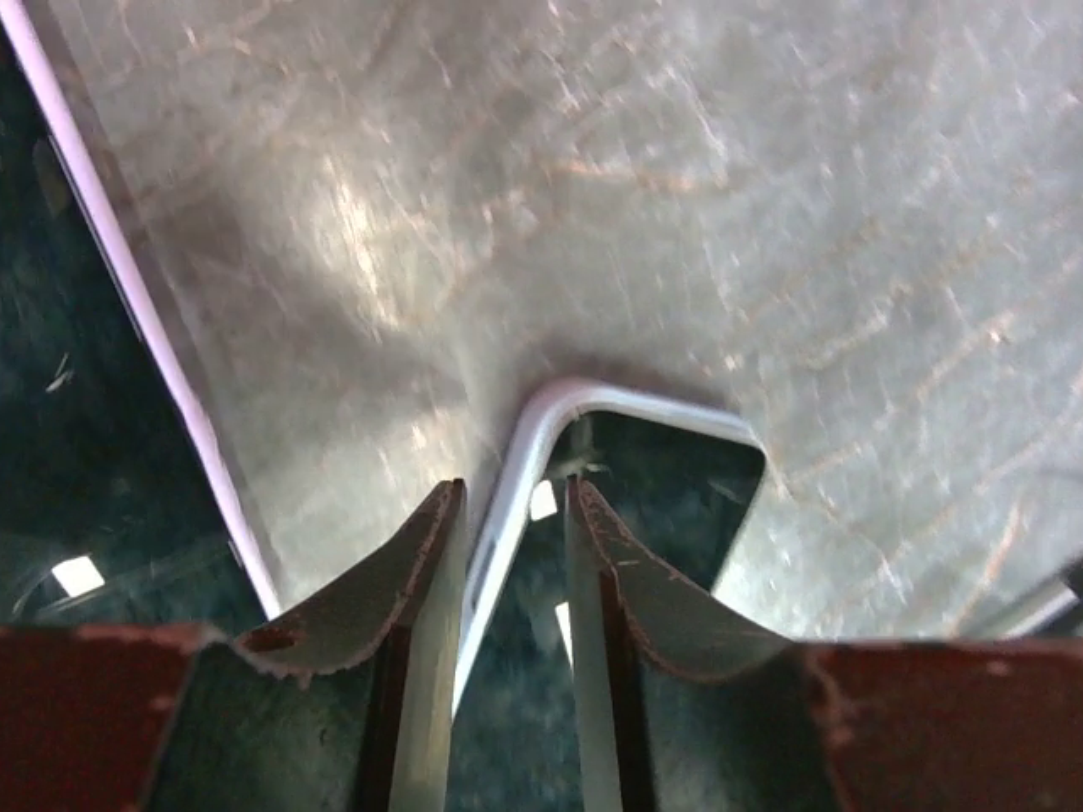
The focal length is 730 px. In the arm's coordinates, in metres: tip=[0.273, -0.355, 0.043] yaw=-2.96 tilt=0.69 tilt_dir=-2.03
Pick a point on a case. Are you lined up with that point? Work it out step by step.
Case: pixel (660, 482)
Spot straight below the gripper: (457, 445)
Error right in the picture ~ 0.057 m
Error up in the picture ~ -0.020 m
Picture right, in the arm's axes = (cos(yaw), sin(yaw)) = (cos(-2.96), sin(-2.96)) = (-0.984, -0.181)
Picture up, in the arm's axes = (-sin(yaw), cos(yaw)) = (0.181, -0.984)
Move = error right * picture right + error up * picture up = 0.057 * (-0.984, -0.181) + (-0.020) * (0.181, -0.984) = (-0.060, 0.009) m
Target = tip + move = (0.273, -0.355) + (-0.060, 0.009) = (0.213, -0.346) m
Length of the move = sqrt((-0.060)**2 + 0.009**2) = 0.061 m
Lined up (within 0.02 m)? 0.061 >= 0.02, so no
